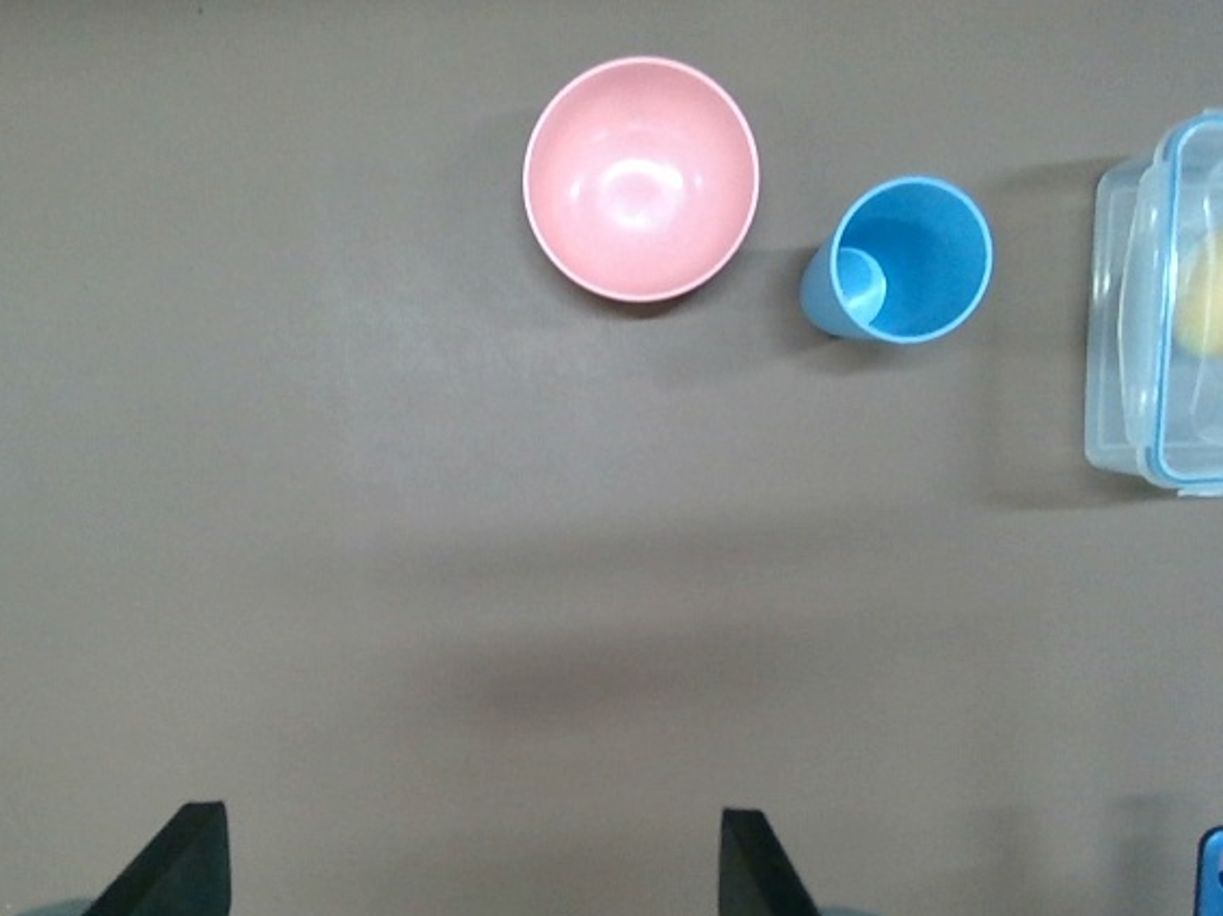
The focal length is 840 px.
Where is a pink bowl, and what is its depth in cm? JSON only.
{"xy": [640, 173], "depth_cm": 51.4}
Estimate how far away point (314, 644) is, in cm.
57.1
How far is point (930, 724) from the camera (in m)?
0.565
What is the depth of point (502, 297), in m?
0.540
